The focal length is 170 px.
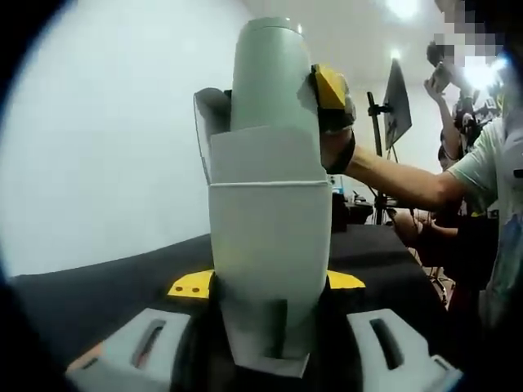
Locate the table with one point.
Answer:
(106,290)

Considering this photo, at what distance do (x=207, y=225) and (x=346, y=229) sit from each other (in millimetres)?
537

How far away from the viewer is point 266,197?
0.277 feet

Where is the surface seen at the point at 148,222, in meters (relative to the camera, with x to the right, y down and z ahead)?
(-0.347, 0.080, 0.432)

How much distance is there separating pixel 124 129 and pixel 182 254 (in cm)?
39.6

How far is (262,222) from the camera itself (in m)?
0.085

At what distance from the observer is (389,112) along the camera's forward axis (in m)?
0.685

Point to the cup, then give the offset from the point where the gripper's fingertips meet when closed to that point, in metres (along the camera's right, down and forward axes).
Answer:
(270, 237), offset (0.005, -0.030, -0.040)

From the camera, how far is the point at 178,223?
1.748 ft

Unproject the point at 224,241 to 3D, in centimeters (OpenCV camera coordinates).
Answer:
(-2.1, 2.4, 8.9)

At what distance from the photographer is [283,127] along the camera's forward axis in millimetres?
84

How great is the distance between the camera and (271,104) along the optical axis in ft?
0.290

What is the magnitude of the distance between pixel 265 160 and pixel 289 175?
14mm

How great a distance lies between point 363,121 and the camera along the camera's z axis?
2.000 meters

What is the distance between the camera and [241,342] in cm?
8.8

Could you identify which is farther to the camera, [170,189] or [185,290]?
[170,189]

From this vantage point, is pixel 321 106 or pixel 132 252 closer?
pixel 321 106

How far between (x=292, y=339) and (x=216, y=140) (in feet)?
0.429

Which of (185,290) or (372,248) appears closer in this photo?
(185,290)
